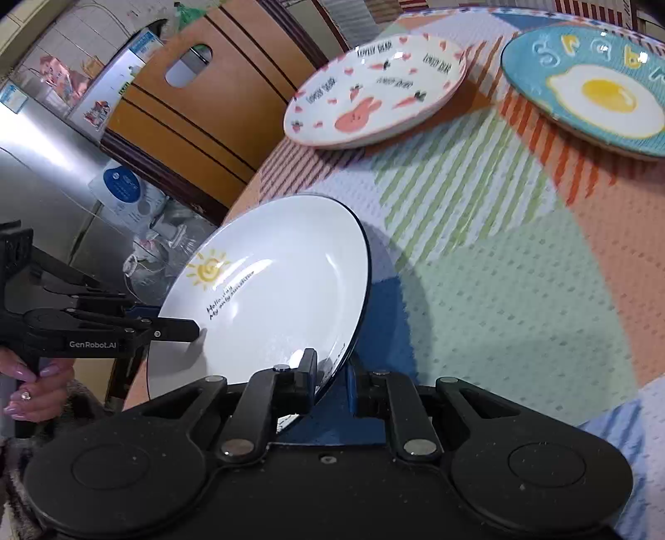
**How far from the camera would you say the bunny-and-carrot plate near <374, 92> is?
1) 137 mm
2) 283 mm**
2)

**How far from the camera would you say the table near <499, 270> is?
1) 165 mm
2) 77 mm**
1)

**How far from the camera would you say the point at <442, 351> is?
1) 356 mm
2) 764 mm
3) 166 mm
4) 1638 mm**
3)

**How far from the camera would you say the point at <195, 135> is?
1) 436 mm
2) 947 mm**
1)

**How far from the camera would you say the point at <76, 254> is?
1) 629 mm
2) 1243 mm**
2)

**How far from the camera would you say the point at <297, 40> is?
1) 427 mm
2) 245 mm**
1)

